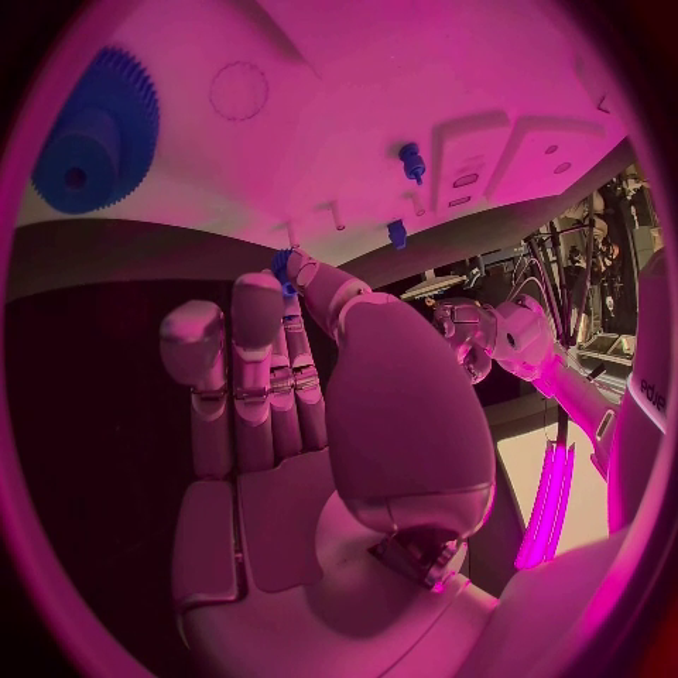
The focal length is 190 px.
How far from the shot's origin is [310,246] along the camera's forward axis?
0.210 metres

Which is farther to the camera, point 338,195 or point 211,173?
point 338,195

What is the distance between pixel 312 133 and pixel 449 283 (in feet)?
5.256

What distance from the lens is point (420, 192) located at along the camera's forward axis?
0.148m

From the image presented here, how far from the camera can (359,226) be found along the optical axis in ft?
0.633

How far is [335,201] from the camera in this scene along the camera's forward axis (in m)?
0.140

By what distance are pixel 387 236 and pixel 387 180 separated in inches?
4.57

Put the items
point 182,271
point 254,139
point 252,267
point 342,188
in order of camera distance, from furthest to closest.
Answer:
point 252,267 → point 182,271 → point 342,188 → point 254,139

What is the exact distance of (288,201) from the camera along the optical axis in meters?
0.124

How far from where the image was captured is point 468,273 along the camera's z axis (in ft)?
3.911

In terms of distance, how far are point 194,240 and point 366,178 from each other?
14.7 centimetres

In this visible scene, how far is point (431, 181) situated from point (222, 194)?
16.2cm

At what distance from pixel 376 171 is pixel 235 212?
104 millimetres

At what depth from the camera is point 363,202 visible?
15.1cm

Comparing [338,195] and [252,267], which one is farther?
[252,267]

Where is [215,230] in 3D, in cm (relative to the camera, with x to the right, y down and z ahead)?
(-9.4, -6.8, 12.5)

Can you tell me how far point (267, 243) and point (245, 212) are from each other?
55 mm

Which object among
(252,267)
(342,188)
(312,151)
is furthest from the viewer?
(252,267)

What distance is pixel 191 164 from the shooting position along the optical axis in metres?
0.064

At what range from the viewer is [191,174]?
2.73 inches

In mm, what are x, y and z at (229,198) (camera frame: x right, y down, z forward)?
(-67, -72, 100)

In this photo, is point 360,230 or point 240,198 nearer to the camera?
point 240,198

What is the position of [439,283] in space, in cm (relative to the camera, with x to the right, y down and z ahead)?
(85.0, -35.3, 136.7)
